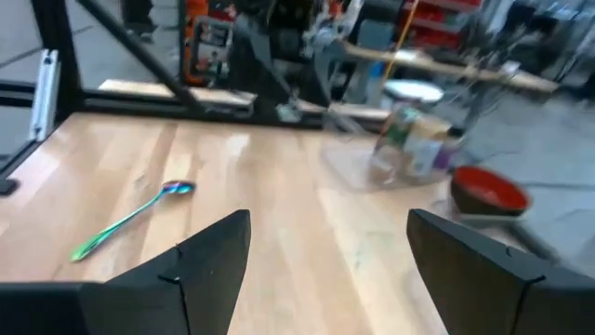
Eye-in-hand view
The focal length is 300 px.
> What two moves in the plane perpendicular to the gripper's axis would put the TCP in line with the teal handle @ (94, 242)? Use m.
left: 0.233m, then down: 0.131m
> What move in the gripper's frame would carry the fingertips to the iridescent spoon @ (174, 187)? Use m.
left: 0.182m, then down: 0.111m, then forward: 0.280m
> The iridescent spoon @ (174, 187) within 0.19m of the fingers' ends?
no
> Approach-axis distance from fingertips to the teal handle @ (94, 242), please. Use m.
about 0.178m
